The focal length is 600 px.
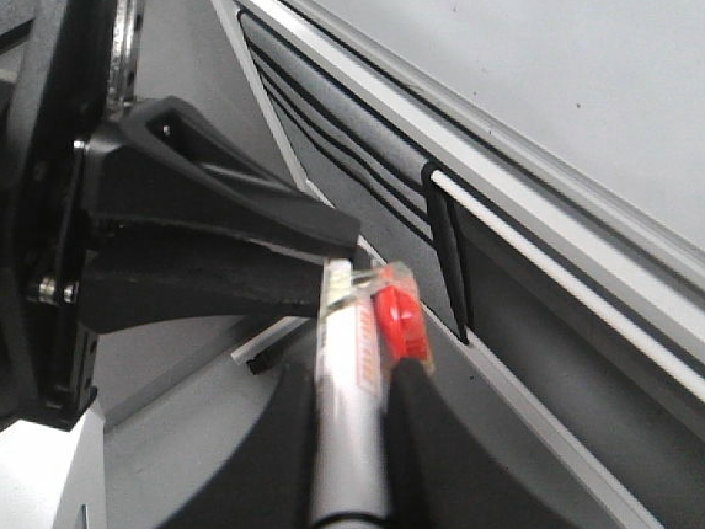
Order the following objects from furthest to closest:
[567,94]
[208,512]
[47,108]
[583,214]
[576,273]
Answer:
[576,273], [583,214], [567,94], [47,108], [208,512]

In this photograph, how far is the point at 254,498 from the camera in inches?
2.82

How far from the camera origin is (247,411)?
50.71 inches

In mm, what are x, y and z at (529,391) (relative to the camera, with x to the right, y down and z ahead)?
(188, 135, 645)

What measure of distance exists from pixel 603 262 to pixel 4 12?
28.60 inches

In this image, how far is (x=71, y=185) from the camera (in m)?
0.161

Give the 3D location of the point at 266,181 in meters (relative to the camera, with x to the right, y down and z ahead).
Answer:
(-0.025, -0.024, 0.171)

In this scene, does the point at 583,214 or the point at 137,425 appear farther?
the point at 137,425

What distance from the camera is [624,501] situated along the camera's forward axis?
0.557 meters

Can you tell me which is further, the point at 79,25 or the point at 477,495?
the point at 79,25

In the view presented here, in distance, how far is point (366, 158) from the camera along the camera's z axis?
2.046ft

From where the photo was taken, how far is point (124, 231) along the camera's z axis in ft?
0.559

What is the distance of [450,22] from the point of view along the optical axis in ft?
1.101

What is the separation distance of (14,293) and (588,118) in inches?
9.61

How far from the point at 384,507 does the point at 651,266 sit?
27.4 centimetres

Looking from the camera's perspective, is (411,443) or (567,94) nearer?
(411,443)

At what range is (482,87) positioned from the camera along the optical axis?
0.346 meters

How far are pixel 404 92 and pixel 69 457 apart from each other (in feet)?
1.187

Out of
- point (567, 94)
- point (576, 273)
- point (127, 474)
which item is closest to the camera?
point (567, 94)

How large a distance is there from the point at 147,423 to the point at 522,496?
4.531ft

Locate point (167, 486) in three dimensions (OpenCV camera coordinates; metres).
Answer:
(-0.369, 0.443, 1.232)

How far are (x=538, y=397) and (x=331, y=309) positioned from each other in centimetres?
55.1

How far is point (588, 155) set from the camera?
0.971ft
